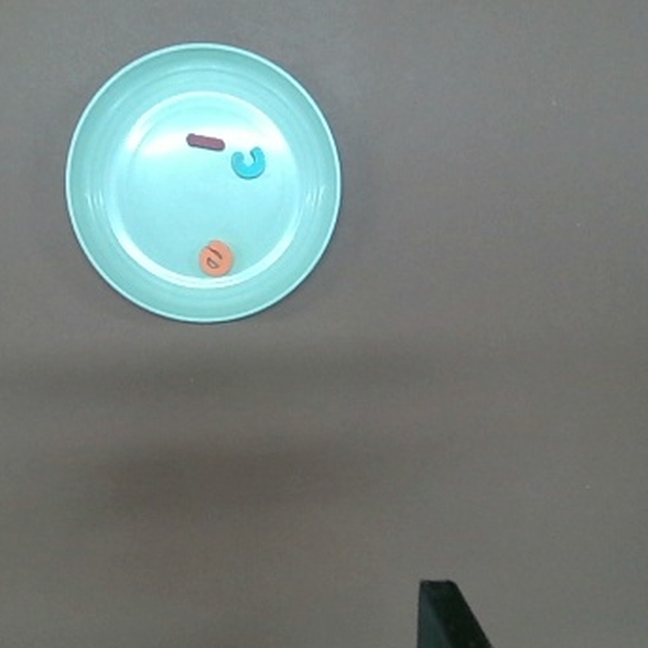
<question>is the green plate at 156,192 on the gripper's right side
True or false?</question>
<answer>false</answer>
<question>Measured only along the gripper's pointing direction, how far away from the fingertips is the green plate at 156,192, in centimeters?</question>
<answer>Estimated 38.9 cm.</answer>
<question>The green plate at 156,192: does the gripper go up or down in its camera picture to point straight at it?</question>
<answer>Needs to go up.</answer>
